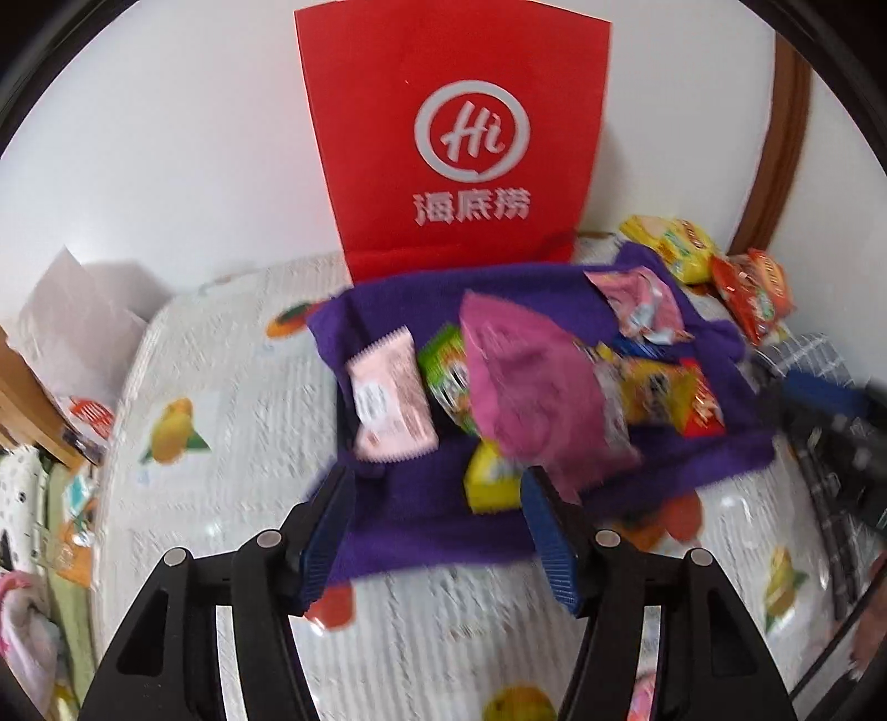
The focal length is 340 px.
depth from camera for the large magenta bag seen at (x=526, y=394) 16.7 cm.
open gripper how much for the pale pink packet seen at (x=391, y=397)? 4.4 cm.
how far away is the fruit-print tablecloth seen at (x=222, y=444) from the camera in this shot 22.8 cm.
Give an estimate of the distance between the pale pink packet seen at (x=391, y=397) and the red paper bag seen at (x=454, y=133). 19.1 cm.
